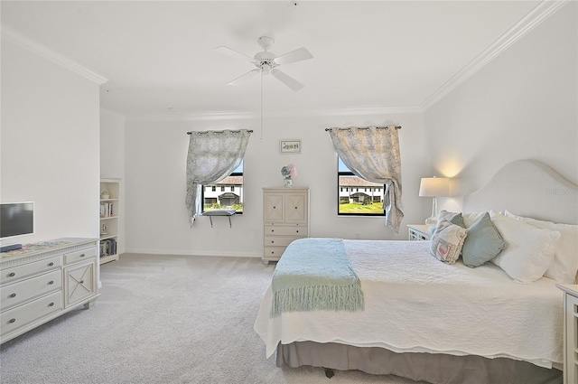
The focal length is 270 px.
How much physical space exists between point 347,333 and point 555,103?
2278 millimetres

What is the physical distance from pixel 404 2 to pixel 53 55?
3.37 metres

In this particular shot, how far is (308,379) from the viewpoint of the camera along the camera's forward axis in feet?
6.03

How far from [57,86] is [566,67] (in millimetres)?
4565

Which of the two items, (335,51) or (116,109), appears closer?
(335,51)

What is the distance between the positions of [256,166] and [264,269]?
6.07 ft

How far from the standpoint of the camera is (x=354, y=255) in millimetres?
2449

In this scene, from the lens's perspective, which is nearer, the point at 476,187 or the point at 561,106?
the point at 561,106

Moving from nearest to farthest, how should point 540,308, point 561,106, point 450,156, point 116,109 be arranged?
point 540,308 < point 561,106 < point 450,156 < point 116,109

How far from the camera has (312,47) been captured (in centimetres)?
268

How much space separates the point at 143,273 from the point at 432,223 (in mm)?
4210

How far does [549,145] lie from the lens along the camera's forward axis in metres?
2.11

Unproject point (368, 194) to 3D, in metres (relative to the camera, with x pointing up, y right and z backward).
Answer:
(-0.05, 1.42, -4.86)

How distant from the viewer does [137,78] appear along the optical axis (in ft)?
11.2

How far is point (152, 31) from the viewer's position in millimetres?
2406

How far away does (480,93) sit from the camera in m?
2.97

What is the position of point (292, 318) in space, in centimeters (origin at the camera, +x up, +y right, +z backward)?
(-84, 2, -182)

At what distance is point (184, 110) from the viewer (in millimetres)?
4914

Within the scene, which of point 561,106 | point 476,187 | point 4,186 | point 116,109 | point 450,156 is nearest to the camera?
point 561,106

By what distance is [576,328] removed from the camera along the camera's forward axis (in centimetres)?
147

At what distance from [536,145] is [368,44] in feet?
5.49

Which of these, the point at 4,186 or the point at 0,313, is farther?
the point at 4,186

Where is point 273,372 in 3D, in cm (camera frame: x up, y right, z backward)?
(-125, -11, -189)
